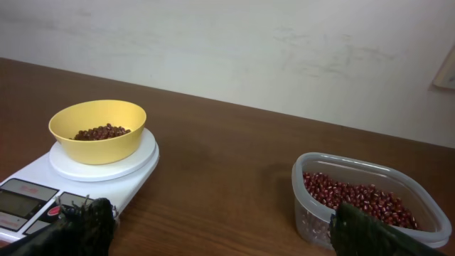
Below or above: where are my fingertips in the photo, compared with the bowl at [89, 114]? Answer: Below
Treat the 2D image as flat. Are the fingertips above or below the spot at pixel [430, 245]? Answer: Above
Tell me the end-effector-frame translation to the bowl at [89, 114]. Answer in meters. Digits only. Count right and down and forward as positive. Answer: -0.213, 0.059, 0.259
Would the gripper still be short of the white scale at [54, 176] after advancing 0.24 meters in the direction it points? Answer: Nope
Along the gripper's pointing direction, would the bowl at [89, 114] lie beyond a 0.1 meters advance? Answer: Yep
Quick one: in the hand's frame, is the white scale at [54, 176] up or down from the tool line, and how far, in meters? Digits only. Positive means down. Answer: 0.109
